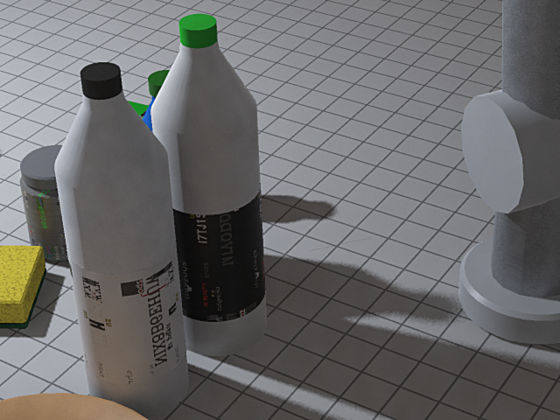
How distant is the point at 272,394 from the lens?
3.614 ft

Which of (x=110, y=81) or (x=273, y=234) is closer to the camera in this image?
(x=110, y=81)

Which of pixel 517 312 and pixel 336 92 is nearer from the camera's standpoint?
pixel 517 312

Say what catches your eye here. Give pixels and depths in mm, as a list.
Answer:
- bottle (213,192): 1046 mm

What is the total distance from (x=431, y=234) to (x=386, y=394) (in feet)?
0.803

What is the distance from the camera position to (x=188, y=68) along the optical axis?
3.314 feet

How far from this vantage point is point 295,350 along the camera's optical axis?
1.149 meters

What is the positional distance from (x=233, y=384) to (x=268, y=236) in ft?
0.736

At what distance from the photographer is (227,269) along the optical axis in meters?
1.092

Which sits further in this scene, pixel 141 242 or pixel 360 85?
pixel 360 85

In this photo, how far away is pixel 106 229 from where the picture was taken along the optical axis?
3.180ft

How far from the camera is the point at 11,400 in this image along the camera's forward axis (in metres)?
1.071

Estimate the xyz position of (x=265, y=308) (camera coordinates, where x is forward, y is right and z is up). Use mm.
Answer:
(1163, -13, -90)

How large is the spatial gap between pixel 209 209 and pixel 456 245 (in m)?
0.324

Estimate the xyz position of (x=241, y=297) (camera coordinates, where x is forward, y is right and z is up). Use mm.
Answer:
(1115, -34, -77)

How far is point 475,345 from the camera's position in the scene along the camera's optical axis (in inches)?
45.16

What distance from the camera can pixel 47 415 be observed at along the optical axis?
1065 mm

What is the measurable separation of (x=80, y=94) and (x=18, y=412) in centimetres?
58.2
